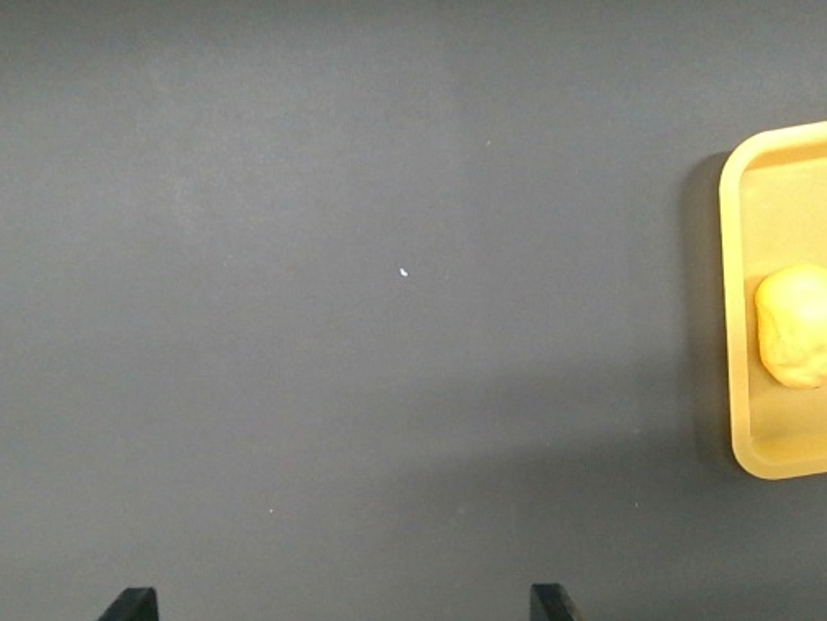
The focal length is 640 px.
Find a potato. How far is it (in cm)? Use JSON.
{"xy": [806, 323], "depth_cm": 44.7}
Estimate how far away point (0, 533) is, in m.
0.536
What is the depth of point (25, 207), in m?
0.481
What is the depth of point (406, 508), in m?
0.532
